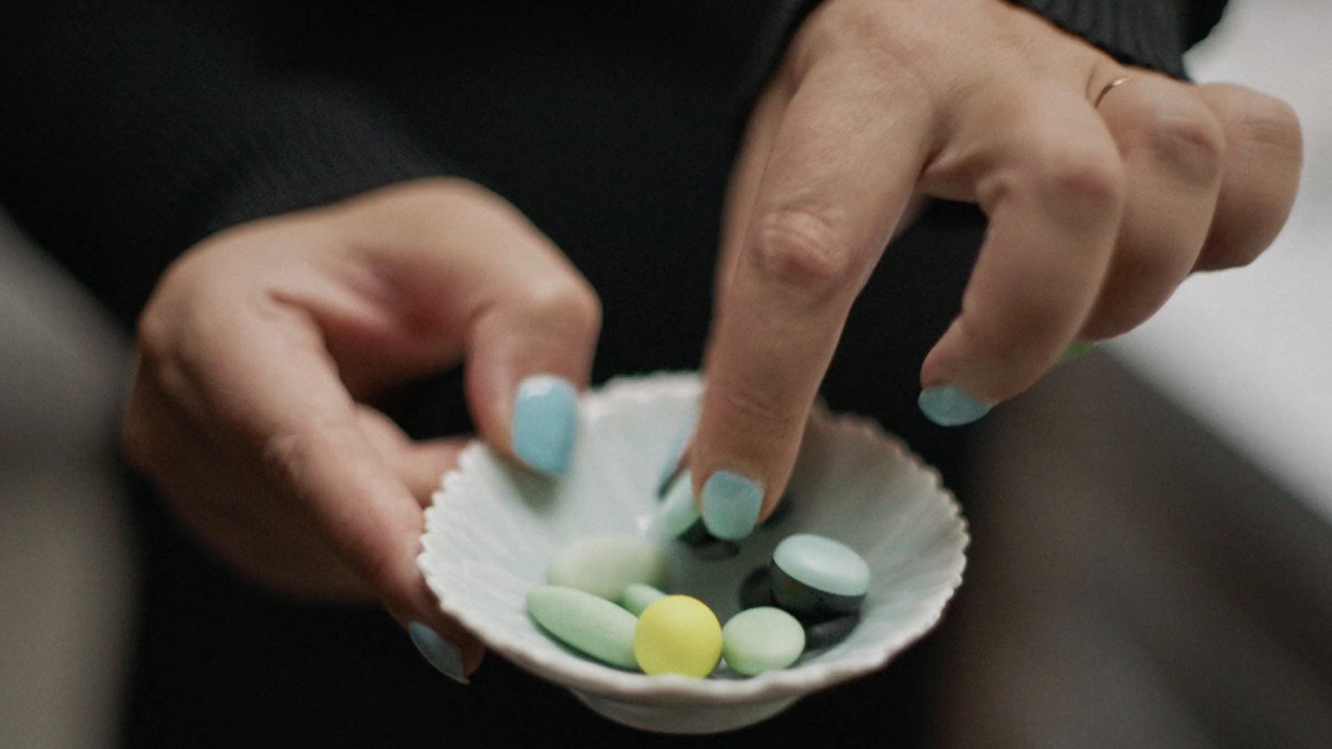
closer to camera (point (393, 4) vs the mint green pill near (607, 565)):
mint green pill near (607, 565)
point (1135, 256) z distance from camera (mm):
207
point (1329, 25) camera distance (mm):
300
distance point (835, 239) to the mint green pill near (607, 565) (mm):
72
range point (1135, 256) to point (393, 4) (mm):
222
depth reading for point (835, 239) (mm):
203
